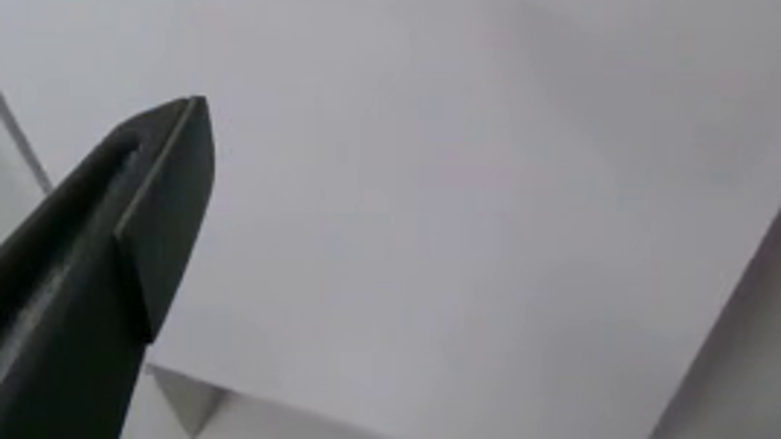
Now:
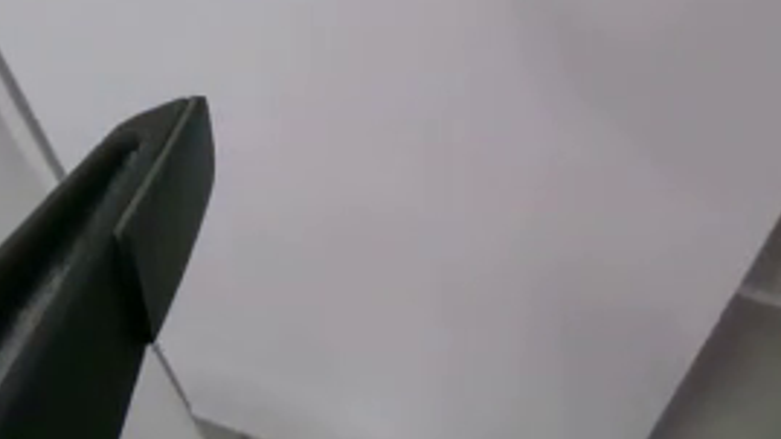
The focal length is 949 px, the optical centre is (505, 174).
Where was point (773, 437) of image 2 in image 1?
out of view
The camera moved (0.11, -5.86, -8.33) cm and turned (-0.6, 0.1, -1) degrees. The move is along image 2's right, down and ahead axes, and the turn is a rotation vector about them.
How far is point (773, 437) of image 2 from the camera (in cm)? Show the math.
Same point in image 1: out of view, so can't triangulate
Depth ~ 61.9 cm
